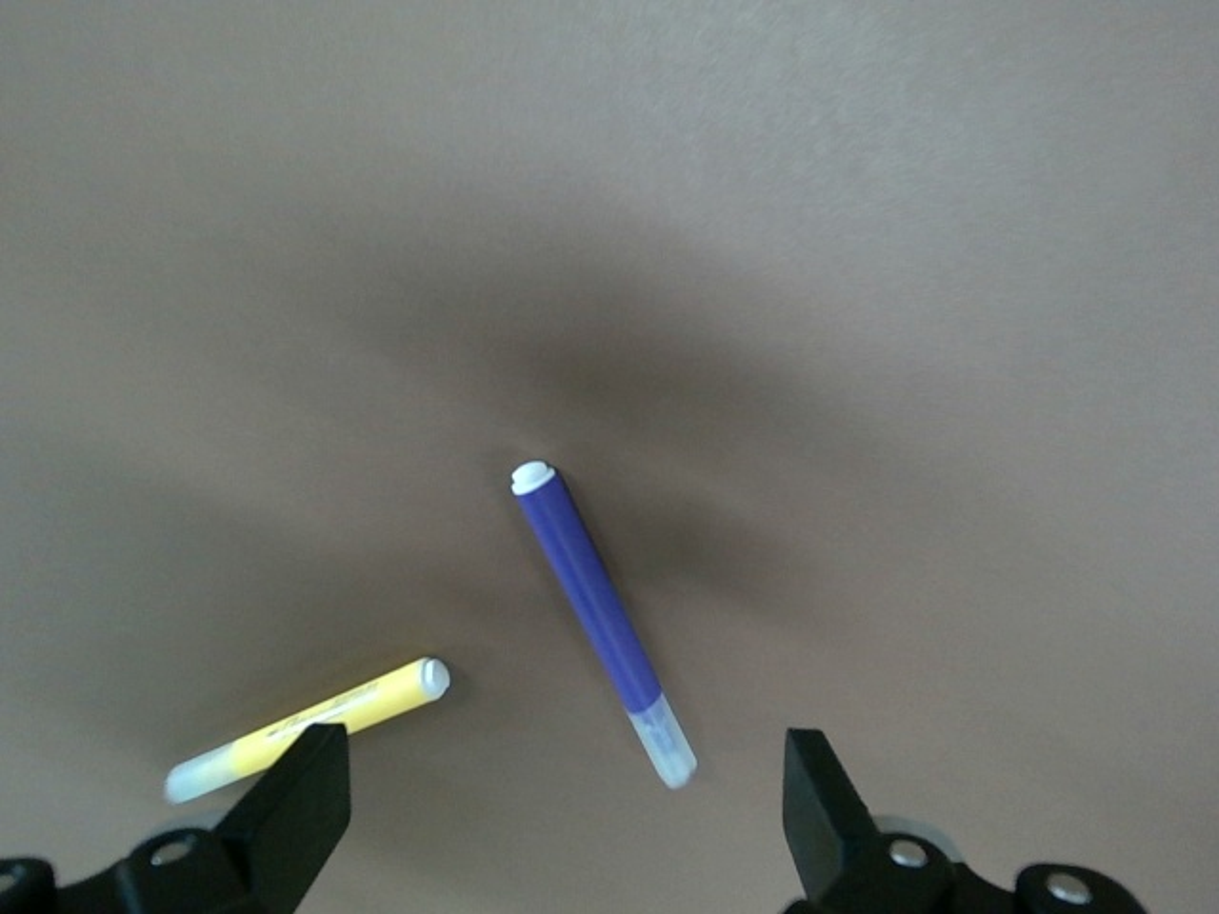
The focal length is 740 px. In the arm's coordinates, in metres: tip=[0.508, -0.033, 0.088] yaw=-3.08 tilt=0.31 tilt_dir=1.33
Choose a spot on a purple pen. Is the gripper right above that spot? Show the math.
Purple pen: at (539, 490)
Spot straight below the gripper: (611, 541)
Gap right in the image ≈ -0.023 m
Gap up in the image ≈ 0.021 m
Image right, in the arm's axes = (cos(yaw), sin(yaw)) = (cos(-3.08), sin(-3.08)) = (-0.998, -0.062)
Image up, in the arm's axes = (-sin(yaw), cos(yaw)) = (0.062, -0.998)
Move = gap right · image right + gap up · image up = -0.023 · (-0.998, -0.062) + 0.021 · (0.062, -0.998) = (0.024, -0.020) m
Target = tip + move = (0.508, -0.033) + (0.024, -0.020) = (0.532, -0.053) m
Length of the move = √(0.024² + (-0.020)²) = 0.031 m
Lined up (within 0.02 m)? 0.031 ≥ 0.02, so no
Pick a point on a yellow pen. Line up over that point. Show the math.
Yellow pen: at (416, 684)
Spot straight below the gripper: (611, 541)
Gap right in the image ≈ -0.074 m
Gap up in the image ≈ -0.057 m
Image right, in the arm's axes = (cos(yaw), sin(yaw)) = (cos(-3.08), sin(-3.08)) = (-0.998, -0.062)
Image up, in the arm's axes = (-sin(yaw), cos(yaw)) = (0.062, -0.998)
Move = gap right · image right + gap up · image up = -0.074 · (-0.998, -0.062) + (-0.057) · (0.062, -0.998) = (0.070, 0.061) m
Target = tip + move = (0.508, -0.033) + (0.070, 0.061) = (0.578, 0.028) m
Length of the move = √(0.070² + 0.061²) = 0.093 m
Lined up to begin with (within 0.02 m)? 0.093 ≥ 0.02, so no
